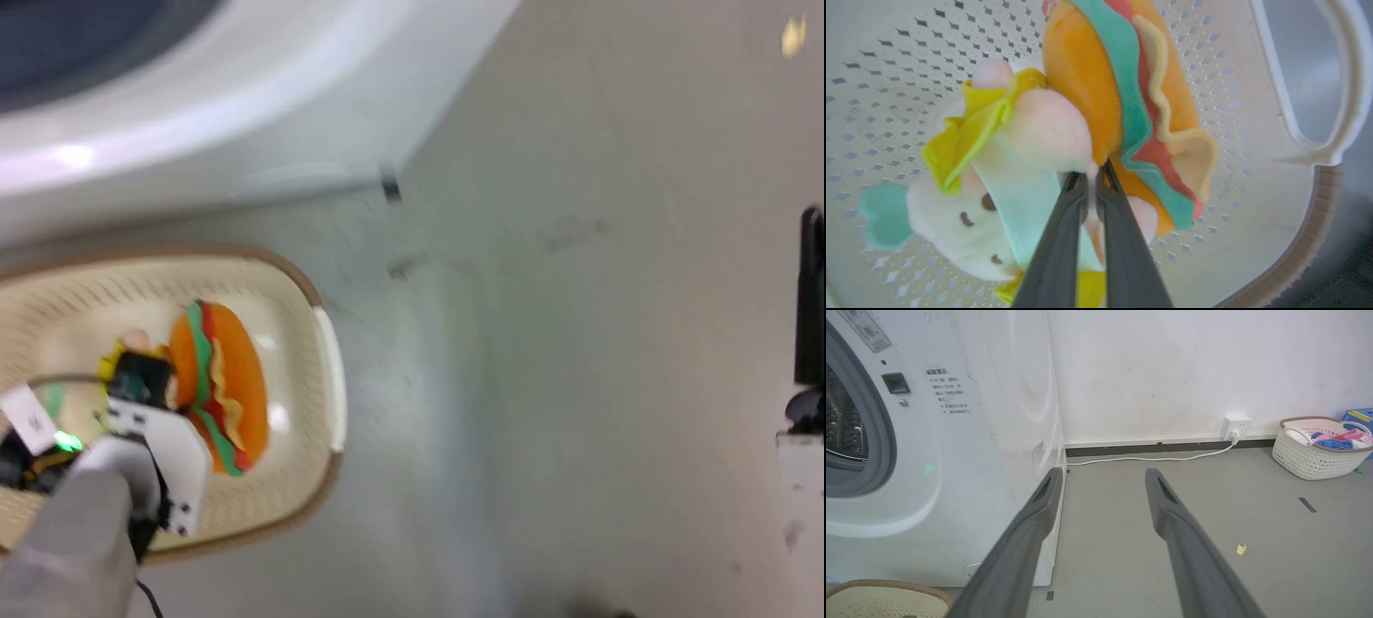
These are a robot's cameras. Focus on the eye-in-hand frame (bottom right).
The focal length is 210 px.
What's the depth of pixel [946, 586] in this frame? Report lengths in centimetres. 46.3 cm
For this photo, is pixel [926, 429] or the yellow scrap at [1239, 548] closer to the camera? pixel [926, 429]
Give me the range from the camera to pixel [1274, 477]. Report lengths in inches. 30.0 in
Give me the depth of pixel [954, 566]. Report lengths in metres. 0.408 m
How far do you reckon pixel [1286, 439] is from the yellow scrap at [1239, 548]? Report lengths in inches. 19.6 in
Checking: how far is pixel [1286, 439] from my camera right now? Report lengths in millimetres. 764 mm
